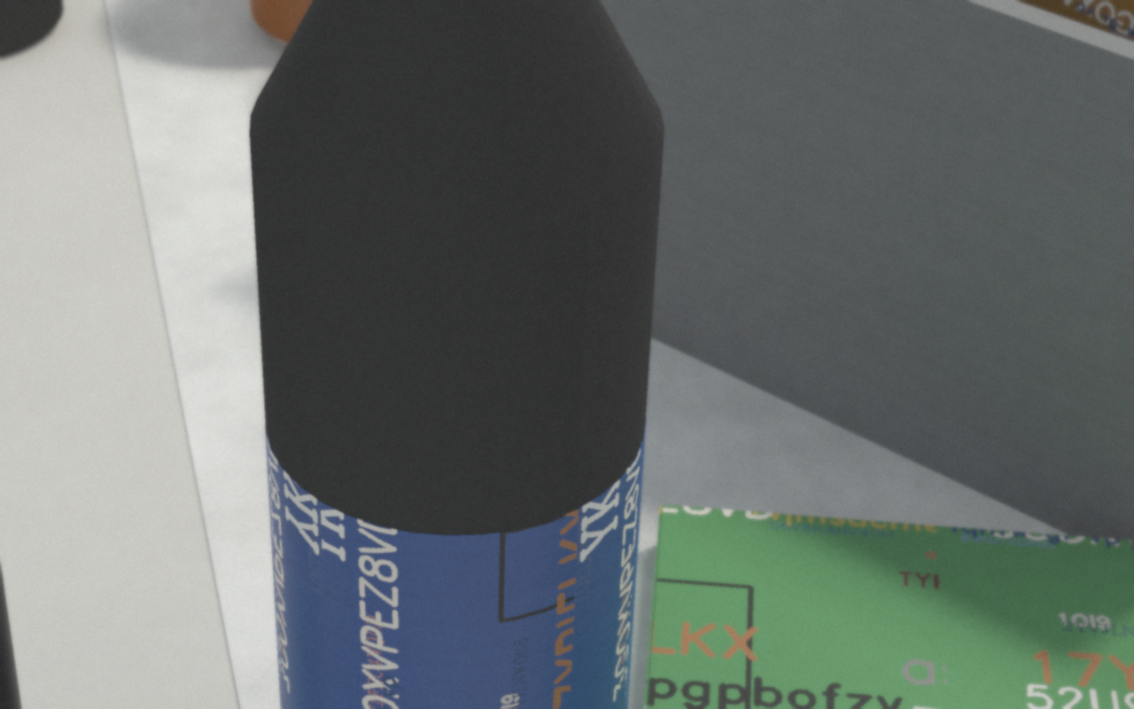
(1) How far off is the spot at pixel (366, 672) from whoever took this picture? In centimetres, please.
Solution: 53.5 cm
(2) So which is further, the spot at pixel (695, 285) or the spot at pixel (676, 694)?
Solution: The spot at pixel (695, 285)
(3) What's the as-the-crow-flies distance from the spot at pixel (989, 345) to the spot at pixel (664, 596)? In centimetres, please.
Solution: 13.5 cm
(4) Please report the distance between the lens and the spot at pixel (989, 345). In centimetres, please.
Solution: 74.1 cm
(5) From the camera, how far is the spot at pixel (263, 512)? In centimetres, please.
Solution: 75.2 cm
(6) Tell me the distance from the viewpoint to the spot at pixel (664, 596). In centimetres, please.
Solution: 70.0 cm
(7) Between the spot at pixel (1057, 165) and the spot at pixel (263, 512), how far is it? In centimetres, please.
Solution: 27.2 cm
